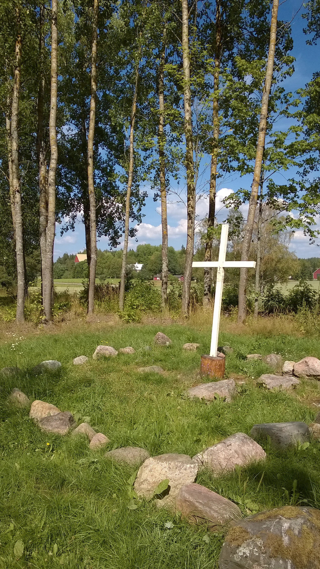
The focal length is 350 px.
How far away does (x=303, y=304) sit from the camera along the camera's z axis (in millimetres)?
11268

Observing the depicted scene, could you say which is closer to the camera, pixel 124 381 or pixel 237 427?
pixel 237 427

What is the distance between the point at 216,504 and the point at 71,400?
9.15 ft

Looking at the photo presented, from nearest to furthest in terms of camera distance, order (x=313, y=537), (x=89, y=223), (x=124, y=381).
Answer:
(x=313, y=537), (x=124, y=381), (x=89, y=223)

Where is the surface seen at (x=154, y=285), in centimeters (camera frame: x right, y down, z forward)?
(-26, 6, 1635)

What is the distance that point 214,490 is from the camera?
2.80 m

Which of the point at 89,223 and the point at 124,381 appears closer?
the point at 124,381

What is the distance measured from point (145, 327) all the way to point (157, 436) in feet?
20.7

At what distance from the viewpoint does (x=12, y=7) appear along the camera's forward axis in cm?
1000

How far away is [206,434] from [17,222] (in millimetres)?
9094

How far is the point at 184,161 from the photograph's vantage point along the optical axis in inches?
479

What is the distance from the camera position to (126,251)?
46.5 ft

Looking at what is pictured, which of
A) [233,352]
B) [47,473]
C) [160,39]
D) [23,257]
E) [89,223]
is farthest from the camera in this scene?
[89,223]

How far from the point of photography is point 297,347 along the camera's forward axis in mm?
7330

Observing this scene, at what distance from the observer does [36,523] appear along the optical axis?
8.12 feet

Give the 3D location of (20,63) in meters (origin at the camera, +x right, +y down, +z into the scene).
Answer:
(-4.21, -6.69, 10.54)

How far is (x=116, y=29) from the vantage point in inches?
638

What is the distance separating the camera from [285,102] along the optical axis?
1153 centimetres

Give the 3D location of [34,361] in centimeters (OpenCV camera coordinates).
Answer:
(-233, 143, 642)

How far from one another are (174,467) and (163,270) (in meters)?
11.6

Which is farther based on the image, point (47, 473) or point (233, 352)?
point (233, 352)

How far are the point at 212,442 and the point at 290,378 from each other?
7.94 ft

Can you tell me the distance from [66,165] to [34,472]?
17.1 m
